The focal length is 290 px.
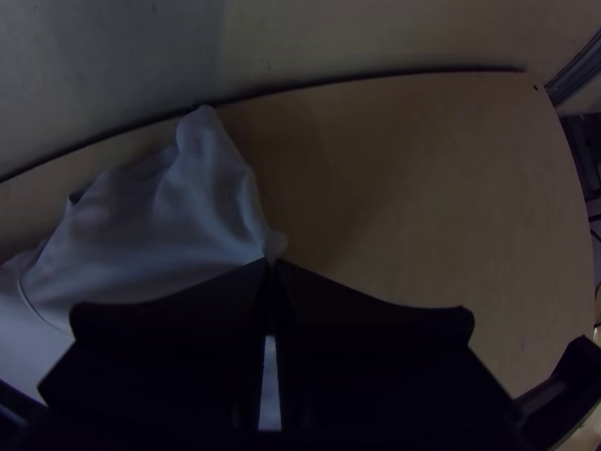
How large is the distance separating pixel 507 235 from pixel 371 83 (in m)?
0.17

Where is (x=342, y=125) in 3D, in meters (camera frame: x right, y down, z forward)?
(0.031, -0.070, 0.194)

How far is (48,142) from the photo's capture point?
180 mm

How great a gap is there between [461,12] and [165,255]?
27.0cm

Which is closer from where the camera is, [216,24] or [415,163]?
[216,24]

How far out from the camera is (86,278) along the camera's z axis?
15.1 centimetres

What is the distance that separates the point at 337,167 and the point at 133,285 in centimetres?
15.4

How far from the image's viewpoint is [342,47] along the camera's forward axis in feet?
0.58

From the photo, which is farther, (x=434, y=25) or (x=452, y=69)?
(x=452, y=69)

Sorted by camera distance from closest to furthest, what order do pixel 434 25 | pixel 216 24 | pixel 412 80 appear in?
1. pixel 216 24
2. pixel 434 25
3. pixel 412 80

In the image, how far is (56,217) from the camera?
17.6 cm

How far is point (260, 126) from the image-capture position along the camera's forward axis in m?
0.19

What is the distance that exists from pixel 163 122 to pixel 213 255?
11.7cm

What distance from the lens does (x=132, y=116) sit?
0.19m

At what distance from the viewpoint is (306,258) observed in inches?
7.15

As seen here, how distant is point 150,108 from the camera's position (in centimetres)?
19.1

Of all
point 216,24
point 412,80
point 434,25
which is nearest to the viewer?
point 216,24

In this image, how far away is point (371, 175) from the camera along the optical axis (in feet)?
0.62

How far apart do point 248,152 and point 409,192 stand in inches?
4.54

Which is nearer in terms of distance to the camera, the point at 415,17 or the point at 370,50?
the point at 415,17

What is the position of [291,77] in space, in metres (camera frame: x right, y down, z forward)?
(-0.005, -0.113, 0.200)

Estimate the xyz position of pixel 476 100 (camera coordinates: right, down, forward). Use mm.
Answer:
(160, -103, 202)

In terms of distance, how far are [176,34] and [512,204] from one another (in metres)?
0.28
